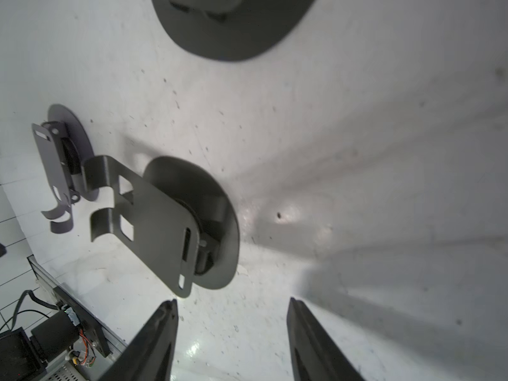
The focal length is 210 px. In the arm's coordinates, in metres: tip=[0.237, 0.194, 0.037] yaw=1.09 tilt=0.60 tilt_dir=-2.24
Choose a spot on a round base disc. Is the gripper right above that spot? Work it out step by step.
Round base disc: at (180, 179)
Spot straight below the gripper: (259, 278)
Error right in the image ≈ -0.051 m
Error up in the image ≈ 0.043 m
Image right, in the arm's axes = (cos(yaw), sin(yaw)) = (cos(1.09), sin(1.09)) = (0.462, 0.887)
Image up, in the arm's axes = (-sin(yaw), cos(yaw)) = (-0.887, 0.462)
Move = error right * image right + error up * image up = -0.051 * (0.462, 0.887) + 0.043 * (-0.887, 0.462) = (-0.062, -0.025) m
Goal = tip + move = (0.237, 0.194) + (-0.062, -0.025) = (0.175, 0.169) m
Length of the move = sqrt((-0.062)^2 + (-0.025)^2) = 0.067 m
Lined up (within 0.02 m)? 0.067 >= 0.02, so no
